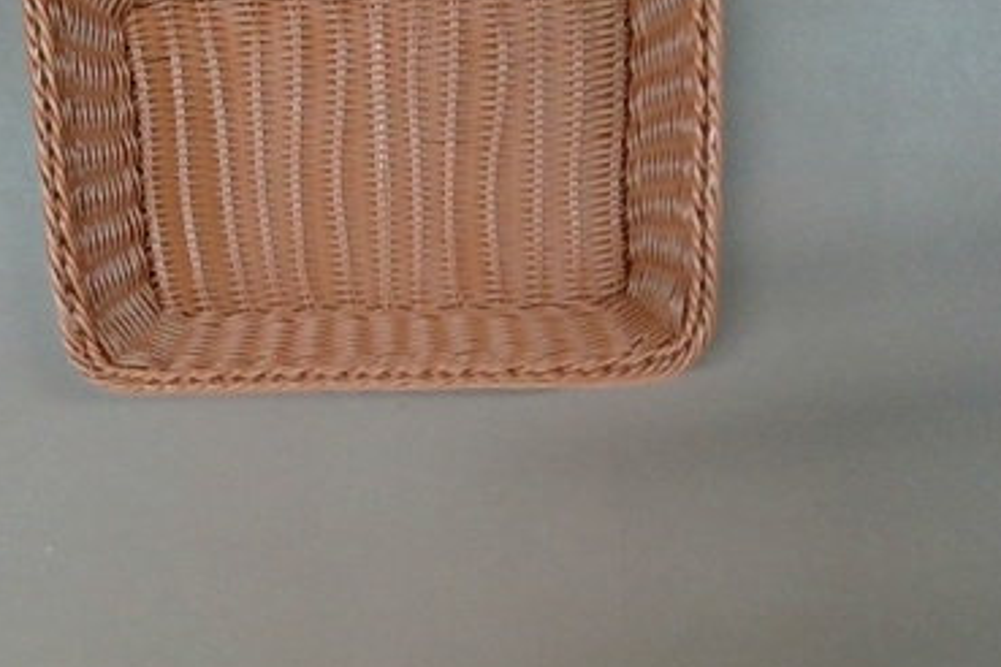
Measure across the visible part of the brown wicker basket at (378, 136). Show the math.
Physical size ≈ 34.7 cm
Opposite edges: (38, 150), (721, 128)
Size in pixels = sqrt((721 - 38)^2 + (150 - 128)^2) = 683 px
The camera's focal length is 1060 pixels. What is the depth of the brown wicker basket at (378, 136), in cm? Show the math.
Distance from the camera = focal length * physical size / size in pixels = 1060 * 34.7 / 683 = 53.9 cm
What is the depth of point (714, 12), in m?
0.51
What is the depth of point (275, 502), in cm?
63.6
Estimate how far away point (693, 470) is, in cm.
62.4
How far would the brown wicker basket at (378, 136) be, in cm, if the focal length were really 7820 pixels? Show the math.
Distance from the camera = focal length * physical size / size in pixels = 7820 * 34.7 / 683 = 397.3 cm
